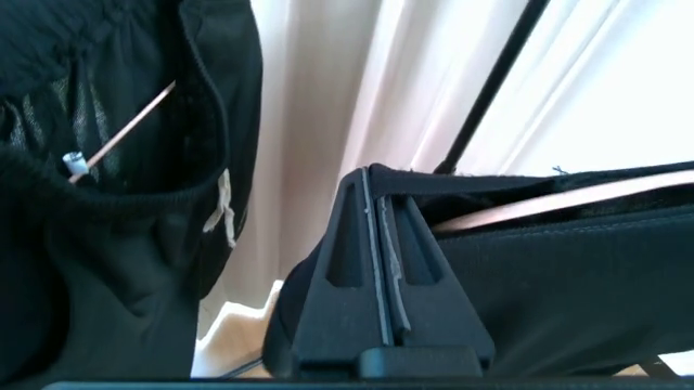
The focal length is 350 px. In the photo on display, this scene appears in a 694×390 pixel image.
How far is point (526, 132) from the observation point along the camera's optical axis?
0.853m

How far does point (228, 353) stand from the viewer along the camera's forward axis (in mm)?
1075

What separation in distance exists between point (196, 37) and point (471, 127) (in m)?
0.358

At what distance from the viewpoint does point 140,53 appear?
0.859 ft

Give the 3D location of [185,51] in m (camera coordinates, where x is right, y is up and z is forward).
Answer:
(-0.122, 0.111, 0.268)

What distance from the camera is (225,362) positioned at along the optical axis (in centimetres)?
105.5

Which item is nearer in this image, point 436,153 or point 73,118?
point 73,118

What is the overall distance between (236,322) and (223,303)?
83 millimetres

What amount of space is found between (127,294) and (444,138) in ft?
2.314

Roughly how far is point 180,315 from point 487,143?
74.7cm

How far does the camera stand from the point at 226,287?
41.29 inches

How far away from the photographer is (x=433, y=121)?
767mm

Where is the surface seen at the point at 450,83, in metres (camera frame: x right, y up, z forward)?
(0.211, 0.222, 0.696)

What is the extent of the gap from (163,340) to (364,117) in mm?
509

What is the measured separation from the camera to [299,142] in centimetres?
73.5

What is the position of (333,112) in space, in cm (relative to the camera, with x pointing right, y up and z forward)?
(-2.1, 16.2, 68.0)

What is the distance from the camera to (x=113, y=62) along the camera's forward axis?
0.243 m

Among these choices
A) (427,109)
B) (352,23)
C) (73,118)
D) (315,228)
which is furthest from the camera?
(315,228)

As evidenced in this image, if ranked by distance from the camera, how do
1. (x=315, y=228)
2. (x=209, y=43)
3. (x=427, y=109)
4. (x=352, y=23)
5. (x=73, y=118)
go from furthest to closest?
(x=315, y=228) > (x=427, y=109) > (x=352, y=23) > (x=209, y=43) > (x=73, y=118)

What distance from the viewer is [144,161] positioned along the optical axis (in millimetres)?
285

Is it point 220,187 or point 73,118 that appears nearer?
point 73,118

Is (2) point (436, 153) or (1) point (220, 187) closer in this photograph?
(1) point (220, 187)

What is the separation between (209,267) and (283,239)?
582 mm
